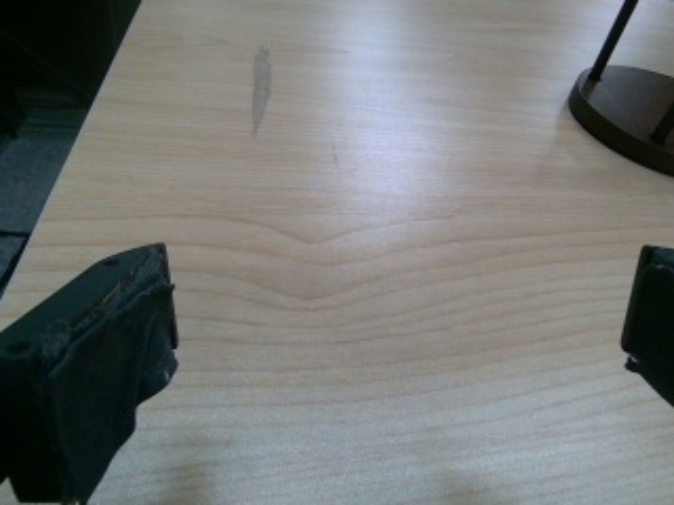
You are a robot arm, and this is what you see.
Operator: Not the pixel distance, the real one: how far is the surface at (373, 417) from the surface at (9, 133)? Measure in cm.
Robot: 160.2 cm
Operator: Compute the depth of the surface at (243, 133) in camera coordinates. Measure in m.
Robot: 0.202 m
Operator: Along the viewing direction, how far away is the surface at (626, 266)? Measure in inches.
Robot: 6.8 in
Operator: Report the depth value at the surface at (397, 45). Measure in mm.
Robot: 291 mm
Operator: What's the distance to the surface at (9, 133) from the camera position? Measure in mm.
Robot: 1342 mm
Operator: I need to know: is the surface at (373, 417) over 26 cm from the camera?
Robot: No
